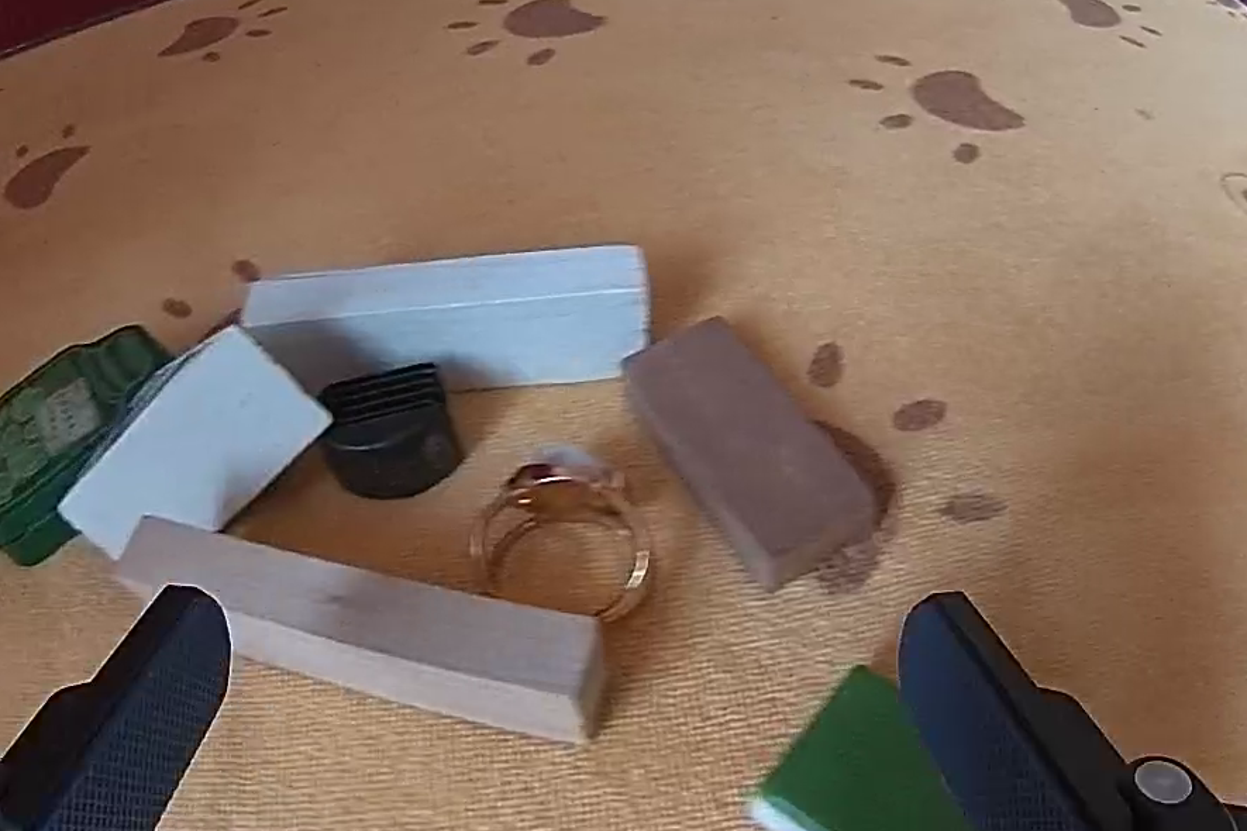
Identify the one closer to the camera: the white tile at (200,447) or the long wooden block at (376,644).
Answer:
the long wooden block
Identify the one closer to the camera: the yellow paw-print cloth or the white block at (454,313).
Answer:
the white block
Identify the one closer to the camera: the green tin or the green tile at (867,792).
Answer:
the green tile
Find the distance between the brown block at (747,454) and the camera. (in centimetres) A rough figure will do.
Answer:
17 centimetres
